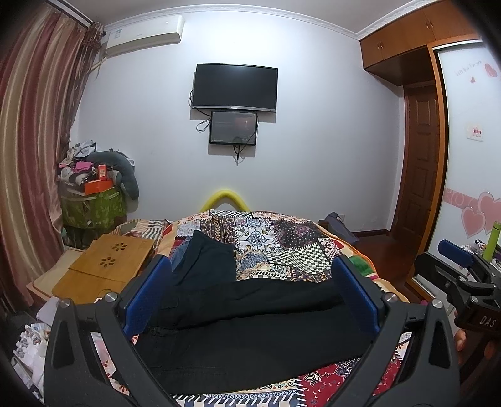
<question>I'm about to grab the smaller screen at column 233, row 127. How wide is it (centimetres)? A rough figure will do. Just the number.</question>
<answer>39</answer>
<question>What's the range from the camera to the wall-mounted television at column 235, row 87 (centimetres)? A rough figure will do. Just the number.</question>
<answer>144</answer>
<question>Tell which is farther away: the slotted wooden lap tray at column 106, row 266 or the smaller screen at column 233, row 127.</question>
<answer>smaller screen</answer>
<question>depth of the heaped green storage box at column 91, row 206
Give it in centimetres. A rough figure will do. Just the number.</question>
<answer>114</answer>
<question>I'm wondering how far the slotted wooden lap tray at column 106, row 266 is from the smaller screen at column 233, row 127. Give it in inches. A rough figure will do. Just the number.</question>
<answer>54</answer>
